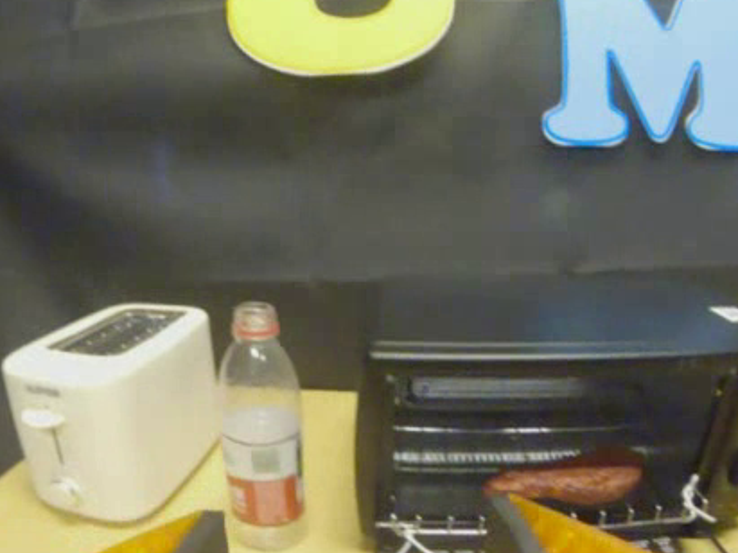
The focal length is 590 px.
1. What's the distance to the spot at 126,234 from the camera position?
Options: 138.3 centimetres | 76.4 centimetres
76.4 centimetres
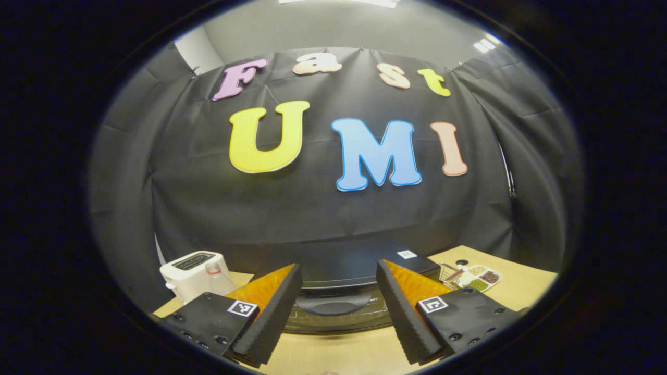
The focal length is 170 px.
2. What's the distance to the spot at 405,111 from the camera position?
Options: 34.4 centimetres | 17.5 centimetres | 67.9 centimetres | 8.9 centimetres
67.9 centimetres
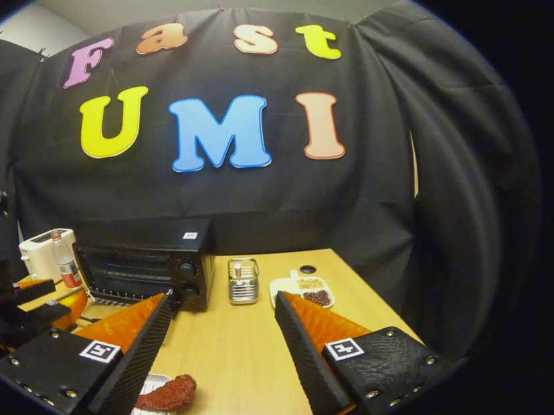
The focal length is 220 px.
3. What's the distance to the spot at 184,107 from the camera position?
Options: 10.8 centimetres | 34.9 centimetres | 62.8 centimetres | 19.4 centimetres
62.8 centimetres
